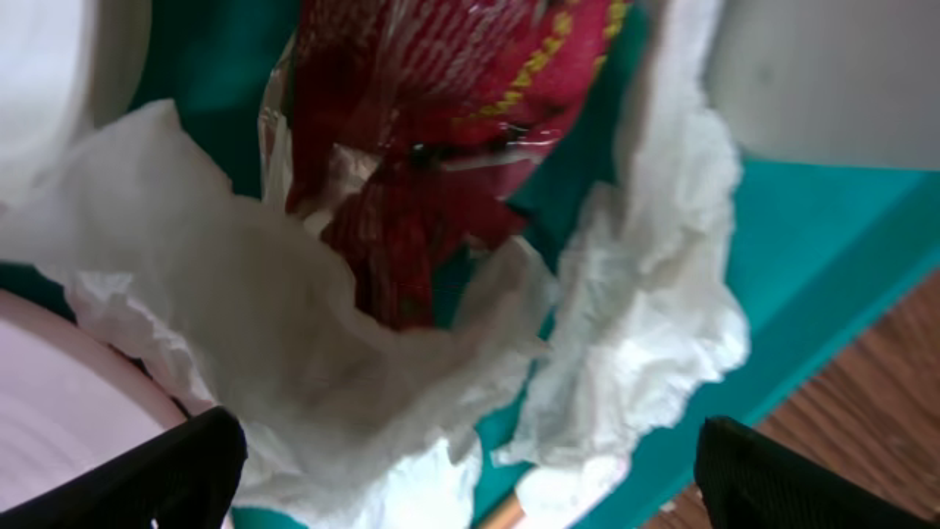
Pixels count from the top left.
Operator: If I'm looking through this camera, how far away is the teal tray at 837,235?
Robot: 15.3 centimetres or so.
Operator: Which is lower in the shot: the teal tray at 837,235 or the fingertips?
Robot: In the shot, the fingertips appear lower than the teal tray at 837,235.
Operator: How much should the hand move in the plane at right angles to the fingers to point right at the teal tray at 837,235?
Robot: 12.0 centimetres right and 1.4 centimetres up.
